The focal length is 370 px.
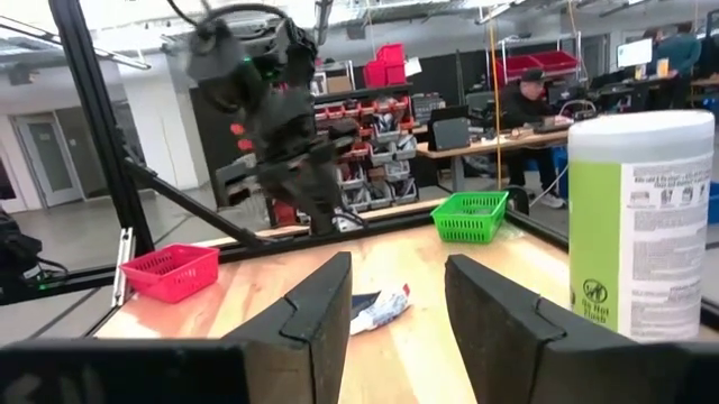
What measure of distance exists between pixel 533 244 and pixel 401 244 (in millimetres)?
230

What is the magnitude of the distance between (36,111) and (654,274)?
606.6 centimetres

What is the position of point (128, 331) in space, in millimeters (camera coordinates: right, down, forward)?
(-339, 186, 526)

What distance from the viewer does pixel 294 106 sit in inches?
15.76

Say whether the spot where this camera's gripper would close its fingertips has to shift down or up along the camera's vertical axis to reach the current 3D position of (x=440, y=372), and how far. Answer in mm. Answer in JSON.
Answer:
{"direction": "down", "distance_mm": 146}

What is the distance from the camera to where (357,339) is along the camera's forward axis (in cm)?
42.7

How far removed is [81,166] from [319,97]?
4118mm

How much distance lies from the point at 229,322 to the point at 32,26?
5473mm

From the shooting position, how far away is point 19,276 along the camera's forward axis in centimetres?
69.1

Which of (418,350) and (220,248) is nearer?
(418,350)

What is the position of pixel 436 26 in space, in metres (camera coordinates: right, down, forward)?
(1.008, -2.379, 4.838)

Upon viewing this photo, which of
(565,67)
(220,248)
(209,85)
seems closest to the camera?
(209,85)

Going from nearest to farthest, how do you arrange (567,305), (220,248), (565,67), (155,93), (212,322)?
(567,305) < (212,322) < (220,248) < (565,67) < (155,93)

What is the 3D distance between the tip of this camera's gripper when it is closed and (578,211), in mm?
315

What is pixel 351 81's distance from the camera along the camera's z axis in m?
2.40

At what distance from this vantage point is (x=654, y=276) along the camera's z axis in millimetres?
315

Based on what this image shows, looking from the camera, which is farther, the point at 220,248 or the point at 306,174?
the point at 220,248

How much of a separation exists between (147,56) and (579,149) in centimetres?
547.8

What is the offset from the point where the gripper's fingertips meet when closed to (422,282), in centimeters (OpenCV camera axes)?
(8.1, 9.7, 42.9)

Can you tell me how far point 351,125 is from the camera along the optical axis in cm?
46.0

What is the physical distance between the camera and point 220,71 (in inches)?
14.87

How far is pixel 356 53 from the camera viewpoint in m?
4.75

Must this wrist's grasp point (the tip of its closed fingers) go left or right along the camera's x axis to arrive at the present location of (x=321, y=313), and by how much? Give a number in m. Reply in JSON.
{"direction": "left", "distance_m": 0.018}

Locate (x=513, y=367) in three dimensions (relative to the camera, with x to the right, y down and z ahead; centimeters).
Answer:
(2.8, 2.9, 6.5)

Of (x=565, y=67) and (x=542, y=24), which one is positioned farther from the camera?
(x=542, y=24)

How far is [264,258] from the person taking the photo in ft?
2.39

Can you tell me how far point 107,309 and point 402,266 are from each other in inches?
19.85
